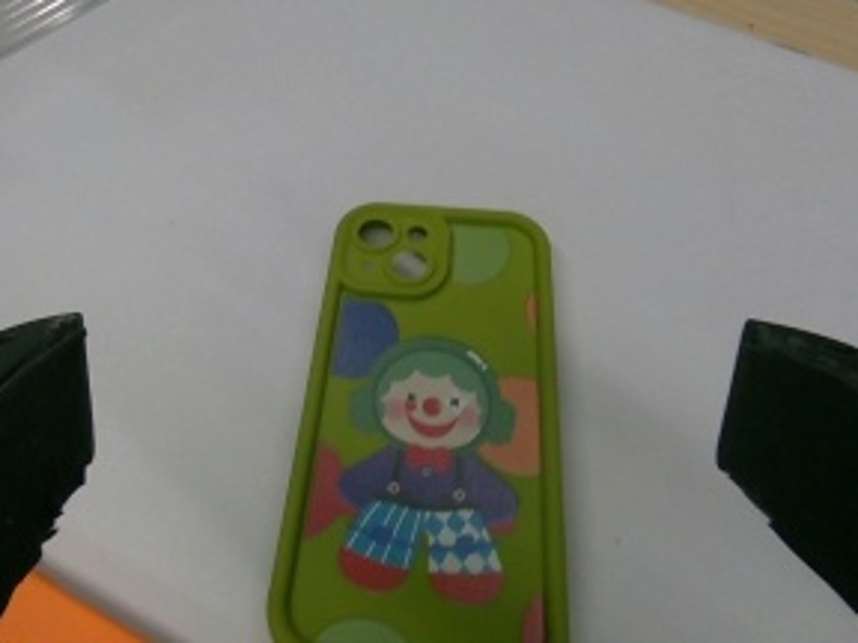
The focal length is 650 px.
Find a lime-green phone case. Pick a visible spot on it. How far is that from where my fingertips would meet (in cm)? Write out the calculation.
Where the fingertips would meet: at (389, 335), depth ≈ 11.2 cm
Lime-green phone case: at (421, 540), depth ≈ 17.2 cm
Forward = object depth - fingertip depth = 17.2 - 11.2 = 6.0 cm
Right of the fingertips ≈ 1.3 cm
Down from the fingertips ≈ 5.9 cm
Distance = sqrt(forward^2 + right^2 + down^2) = sqrt(6.0^2 + 1.3^2 + 5.9^2) = 8.5 cm
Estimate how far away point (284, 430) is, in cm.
20.0
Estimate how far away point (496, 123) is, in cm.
26.6
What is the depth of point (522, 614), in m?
0.160
